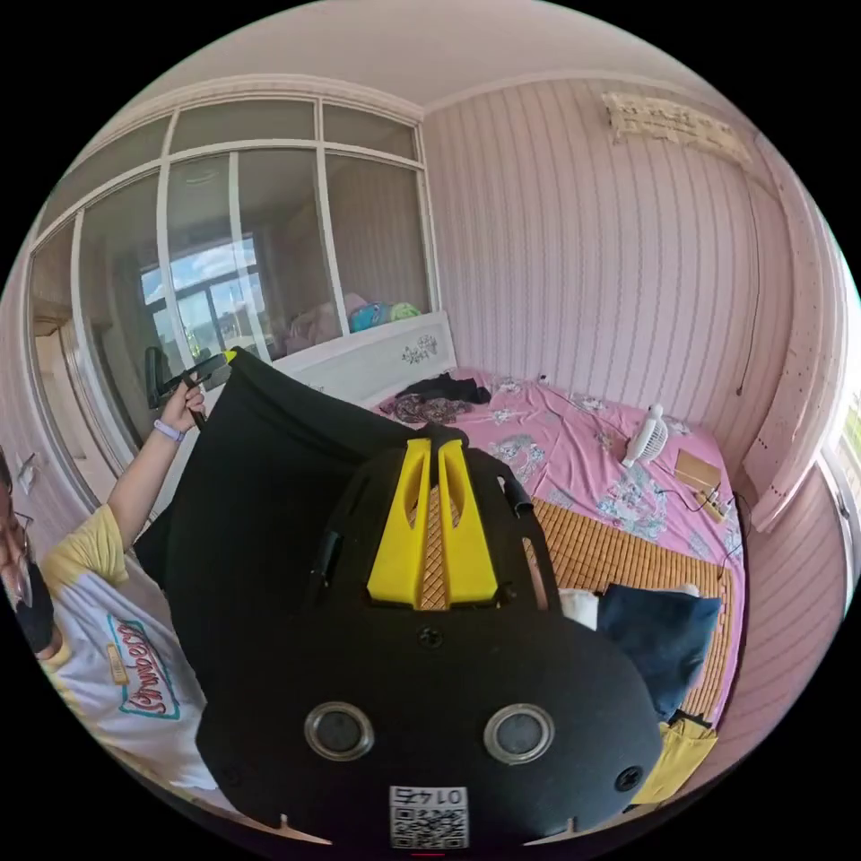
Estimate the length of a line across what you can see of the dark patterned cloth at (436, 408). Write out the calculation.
Actual size ≈ 58.3 cm
Endpoints: (380, 408), (471, 408)
Apparent size = 471 - 380 = 91 px
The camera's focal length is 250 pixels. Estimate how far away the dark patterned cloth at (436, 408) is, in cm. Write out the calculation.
Distance from the camera = focal length * actual size / apparent size = 250 * 58.3 / 91 = 160.2 cm
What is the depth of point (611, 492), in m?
0.88
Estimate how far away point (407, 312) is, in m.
1.77
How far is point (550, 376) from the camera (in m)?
1.72
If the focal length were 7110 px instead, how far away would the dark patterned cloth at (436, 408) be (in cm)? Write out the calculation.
Distance from the camera = focal length * actual size / apparent size = 7110 * 58.3 / 91 = 4555.1 cm
